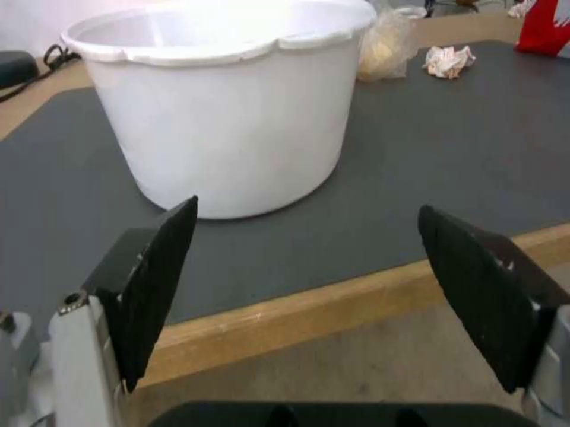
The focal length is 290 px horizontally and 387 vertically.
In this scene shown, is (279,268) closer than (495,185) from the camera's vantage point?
Yes

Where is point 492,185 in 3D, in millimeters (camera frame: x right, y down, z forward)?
(174, -19, 239)

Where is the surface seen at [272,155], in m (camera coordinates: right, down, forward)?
(-0.008, -0.029, 0.187)

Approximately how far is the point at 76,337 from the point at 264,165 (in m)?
0.136

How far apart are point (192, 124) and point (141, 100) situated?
31 millimetres

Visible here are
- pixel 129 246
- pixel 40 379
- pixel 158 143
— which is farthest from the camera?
pixel 158 143

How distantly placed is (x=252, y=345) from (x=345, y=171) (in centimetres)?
14.4

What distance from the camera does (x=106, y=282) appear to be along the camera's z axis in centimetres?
7.9

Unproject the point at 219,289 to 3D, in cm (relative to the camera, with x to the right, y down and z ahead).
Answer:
(-3.8, 3.3, 17.2)

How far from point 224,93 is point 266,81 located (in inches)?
0.93

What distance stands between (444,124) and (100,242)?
342 mm

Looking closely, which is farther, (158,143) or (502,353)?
(158,143)

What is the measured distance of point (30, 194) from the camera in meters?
0.246

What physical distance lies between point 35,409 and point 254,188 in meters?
0.143

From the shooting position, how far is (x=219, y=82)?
0.501 ft

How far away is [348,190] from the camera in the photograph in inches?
9.31

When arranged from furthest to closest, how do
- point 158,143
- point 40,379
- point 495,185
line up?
point 495,185
point 158,143
point 40,379

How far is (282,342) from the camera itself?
6.69 inches

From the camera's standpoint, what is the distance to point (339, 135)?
233mm

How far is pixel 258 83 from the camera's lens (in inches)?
6.22

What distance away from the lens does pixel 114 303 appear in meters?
0.075

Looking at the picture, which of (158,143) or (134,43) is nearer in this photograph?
(158,143)

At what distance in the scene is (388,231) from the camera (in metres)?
0.202
